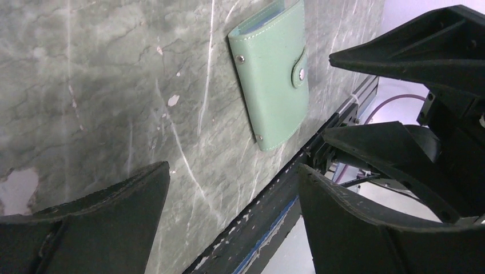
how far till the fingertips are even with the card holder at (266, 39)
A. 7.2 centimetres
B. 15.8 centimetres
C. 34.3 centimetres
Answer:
A
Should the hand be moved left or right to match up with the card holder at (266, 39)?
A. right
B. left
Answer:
A
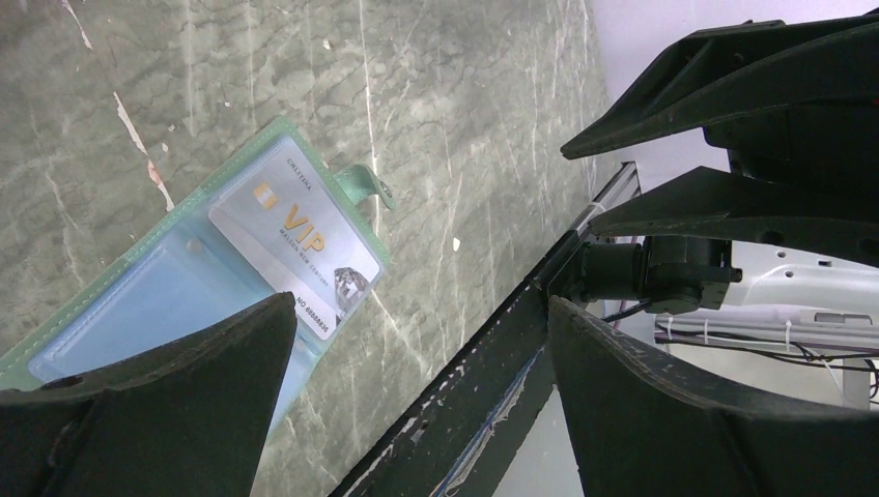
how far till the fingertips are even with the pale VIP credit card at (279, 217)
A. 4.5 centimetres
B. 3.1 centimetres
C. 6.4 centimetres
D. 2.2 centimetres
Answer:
C
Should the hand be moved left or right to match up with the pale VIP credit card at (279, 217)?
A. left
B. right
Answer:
A
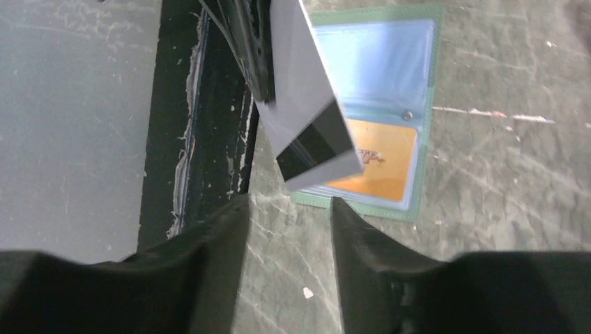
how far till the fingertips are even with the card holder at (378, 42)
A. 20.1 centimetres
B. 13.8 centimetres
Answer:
B
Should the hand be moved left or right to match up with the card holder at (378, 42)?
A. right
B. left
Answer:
A
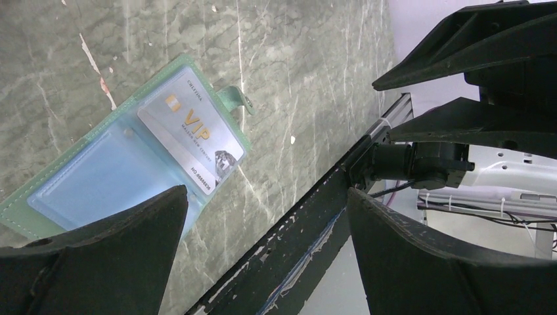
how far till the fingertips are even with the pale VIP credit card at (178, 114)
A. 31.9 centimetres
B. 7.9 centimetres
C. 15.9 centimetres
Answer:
B
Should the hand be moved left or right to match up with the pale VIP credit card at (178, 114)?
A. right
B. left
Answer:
B
